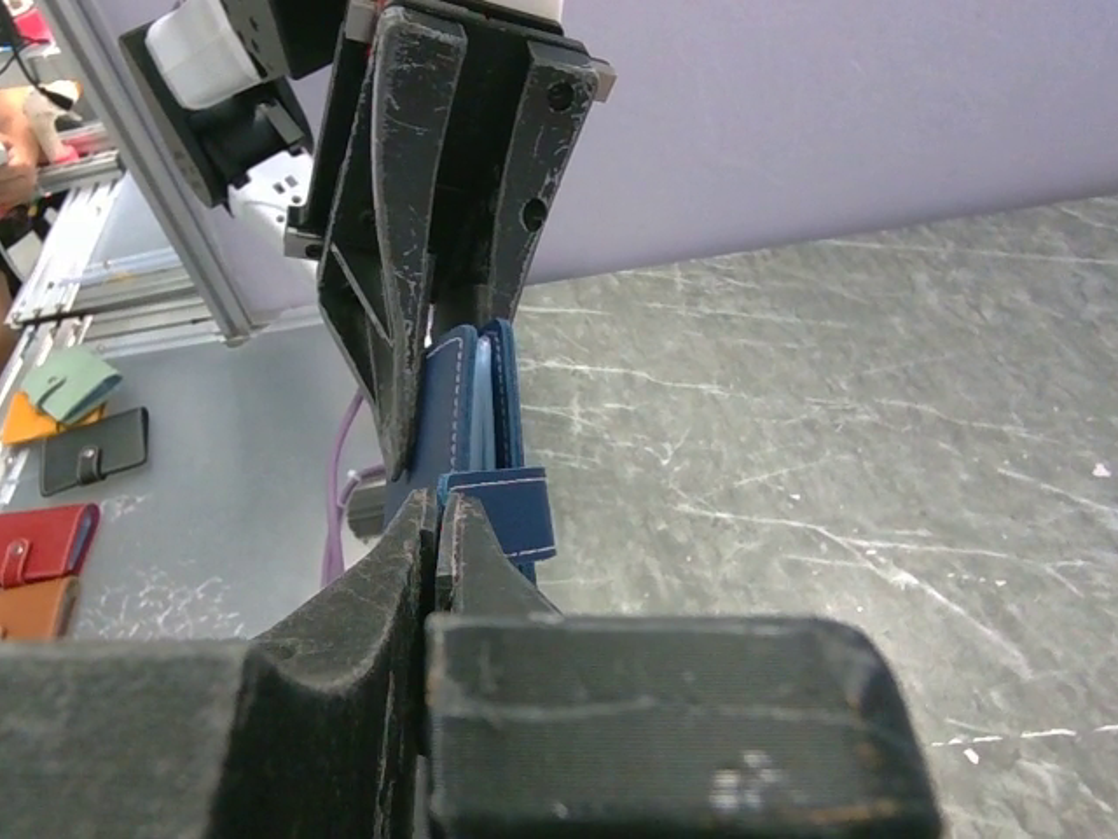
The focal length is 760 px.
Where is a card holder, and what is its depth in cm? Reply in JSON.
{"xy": [102, 450], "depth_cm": 74.3}
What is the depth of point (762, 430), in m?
0.64
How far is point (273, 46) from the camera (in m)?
0.31
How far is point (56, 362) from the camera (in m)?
0.82
